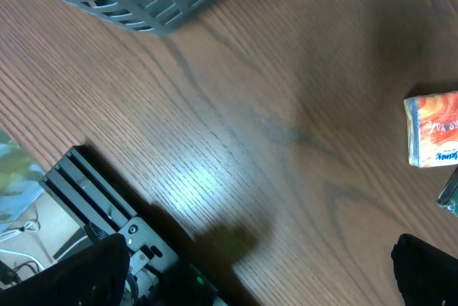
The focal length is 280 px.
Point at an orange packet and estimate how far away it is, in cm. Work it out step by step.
Location: (436, 110)
Opposite edges: (434, 95), (440, 165)
Size in the image = √((440 - 434)² + (165 - 95)²) = 70 px
True size ≈ 7.1 cm
Distance = focal length × true size / size in the image = 280 × 7.1 / 70 = 28.4 cm
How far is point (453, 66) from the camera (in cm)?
29.8
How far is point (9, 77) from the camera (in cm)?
32.0
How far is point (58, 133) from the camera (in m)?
0.322
